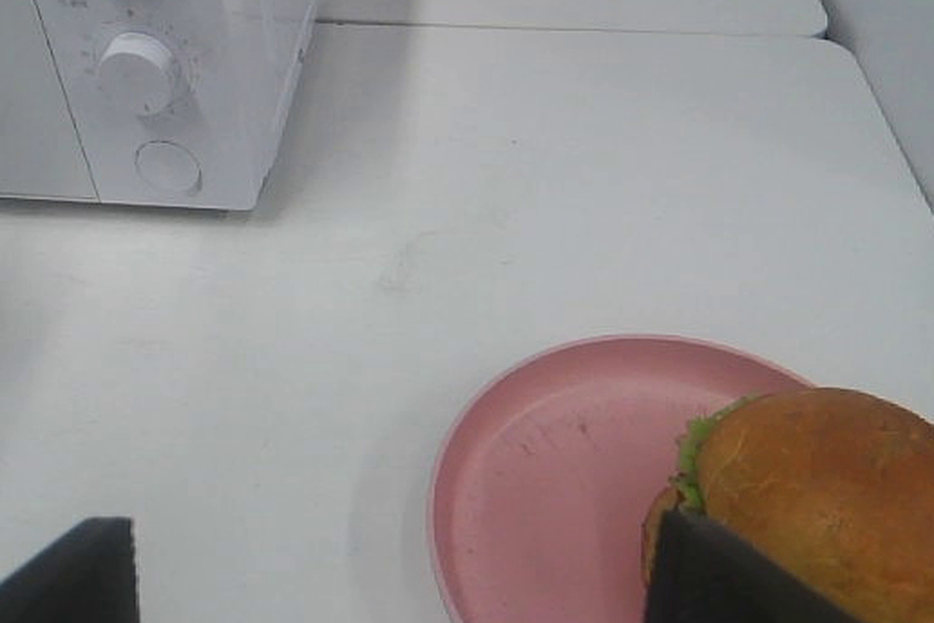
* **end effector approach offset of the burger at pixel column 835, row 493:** 156 millimetres
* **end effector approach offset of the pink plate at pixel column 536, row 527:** 243 millimetres
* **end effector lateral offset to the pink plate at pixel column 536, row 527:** right by 69 millimetres
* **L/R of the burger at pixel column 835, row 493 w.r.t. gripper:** right
